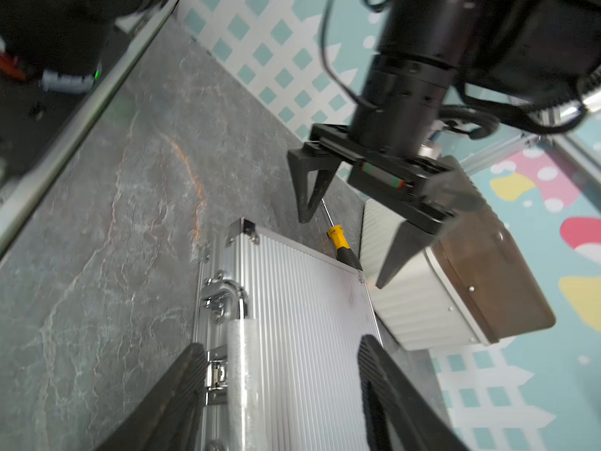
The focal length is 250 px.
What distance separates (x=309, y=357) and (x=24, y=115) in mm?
261

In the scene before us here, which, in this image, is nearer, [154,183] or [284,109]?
[154,183]

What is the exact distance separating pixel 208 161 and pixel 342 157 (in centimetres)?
16.3

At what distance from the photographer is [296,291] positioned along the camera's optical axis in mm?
220

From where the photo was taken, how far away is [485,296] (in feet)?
1.283

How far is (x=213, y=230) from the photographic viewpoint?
253mm

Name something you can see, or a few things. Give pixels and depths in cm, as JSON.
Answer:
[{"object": "handle", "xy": [242, 371], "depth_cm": 14.3}]

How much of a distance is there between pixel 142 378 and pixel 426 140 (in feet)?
0.836

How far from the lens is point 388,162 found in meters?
0.184

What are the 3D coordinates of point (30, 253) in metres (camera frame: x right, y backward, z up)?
(-0.161, -0.135, -0.015)

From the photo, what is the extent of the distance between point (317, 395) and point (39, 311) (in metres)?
0.185

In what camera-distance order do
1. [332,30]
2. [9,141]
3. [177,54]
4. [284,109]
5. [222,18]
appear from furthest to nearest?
[284,109] → [332,30] → [222,18] → [177,54] → [9,141]

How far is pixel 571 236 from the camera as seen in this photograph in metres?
0.578

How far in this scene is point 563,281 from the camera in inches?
22.04

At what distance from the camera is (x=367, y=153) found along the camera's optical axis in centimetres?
19.2

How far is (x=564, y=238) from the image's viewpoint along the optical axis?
58.2 cm

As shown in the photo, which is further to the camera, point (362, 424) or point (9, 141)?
point (362, 424)

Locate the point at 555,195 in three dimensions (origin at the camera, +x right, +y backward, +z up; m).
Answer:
(0.562, -0.617, 0.062)
